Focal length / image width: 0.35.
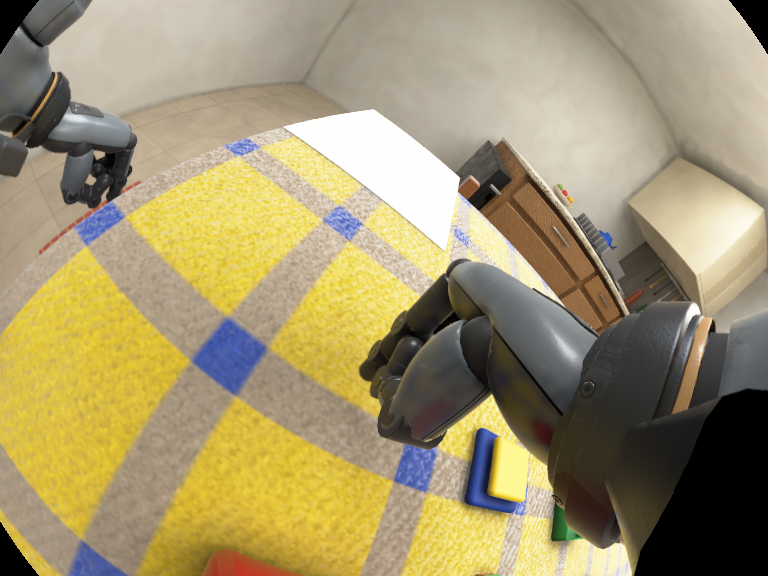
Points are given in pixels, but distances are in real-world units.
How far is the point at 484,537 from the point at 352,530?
142mm

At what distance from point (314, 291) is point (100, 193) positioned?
260 millimetres

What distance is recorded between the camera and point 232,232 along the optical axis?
19.8 cm

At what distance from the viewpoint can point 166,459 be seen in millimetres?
93

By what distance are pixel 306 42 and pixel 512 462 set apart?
3344 mm

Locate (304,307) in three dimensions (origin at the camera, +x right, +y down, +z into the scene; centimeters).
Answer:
(-6.2, 1.5, 20.4)

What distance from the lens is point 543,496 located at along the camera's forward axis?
232 millimetres

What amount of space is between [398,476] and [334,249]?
0.207 metres

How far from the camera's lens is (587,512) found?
0.028m

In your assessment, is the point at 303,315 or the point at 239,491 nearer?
the point at 239,491

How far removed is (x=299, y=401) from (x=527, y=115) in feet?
10.201

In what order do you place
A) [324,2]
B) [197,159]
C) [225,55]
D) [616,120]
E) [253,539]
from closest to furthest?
[253,539], [197,159], [225,55], [324,2], [616,120]

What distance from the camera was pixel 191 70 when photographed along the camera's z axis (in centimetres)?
113.3

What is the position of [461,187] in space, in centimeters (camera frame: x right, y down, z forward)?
(44.4, -57.6, 143.8)

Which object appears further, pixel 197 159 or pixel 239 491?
pixel 197 159

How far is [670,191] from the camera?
1.498 m

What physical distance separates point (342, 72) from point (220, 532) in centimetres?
345.2

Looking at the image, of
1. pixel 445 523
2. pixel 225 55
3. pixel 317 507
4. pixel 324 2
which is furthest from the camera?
pixel 324 2

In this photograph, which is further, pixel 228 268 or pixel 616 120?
pixel 616 120

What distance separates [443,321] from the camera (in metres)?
0.160

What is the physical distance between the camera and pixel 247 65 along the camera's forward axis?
1.585 meters

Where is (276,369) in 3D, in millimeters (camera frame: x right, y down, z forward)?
(-71, 54, 165)

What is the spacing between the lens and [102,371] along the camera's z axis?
9.1 centimetres
